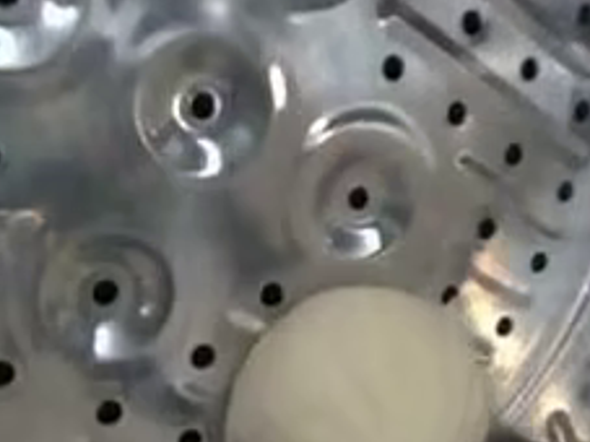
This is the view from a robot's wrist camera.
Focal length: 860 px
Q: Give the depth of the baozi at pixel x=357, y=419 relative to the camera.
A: It's about 22.6 centimetres away.
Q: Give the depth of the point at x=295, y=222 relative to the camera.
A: It's about 21.6 centimetres away.
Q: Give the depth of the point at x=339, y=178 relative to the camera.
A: It's about 21.7 centimetres away.
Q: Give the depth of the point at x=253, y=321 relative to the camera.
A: It's about 22.7 centimetres away.
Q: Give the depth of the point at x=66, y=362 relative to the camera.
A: It's about 23.0 centimetres away.
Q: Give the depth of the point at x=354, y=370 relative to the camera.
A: It's about 23.0 centimetres away.
